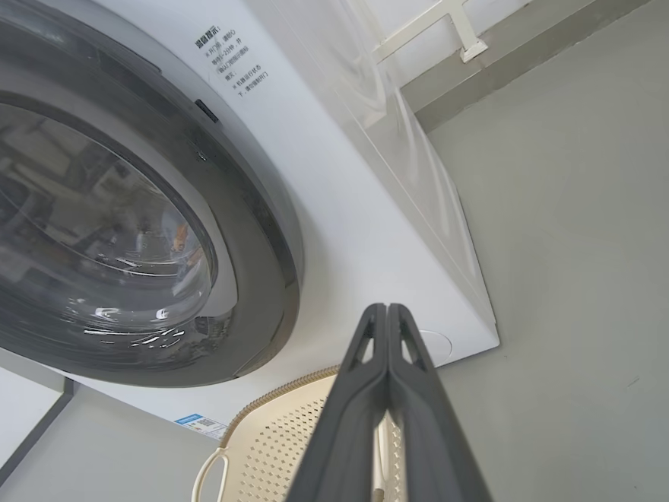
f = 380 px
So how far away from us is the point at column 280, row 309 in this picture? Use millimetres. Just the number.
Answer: 351
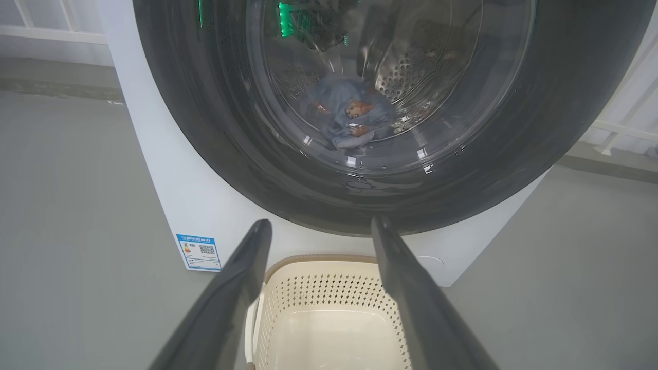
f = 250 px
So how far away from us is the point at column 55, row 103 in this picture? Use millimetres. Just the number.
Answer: 833
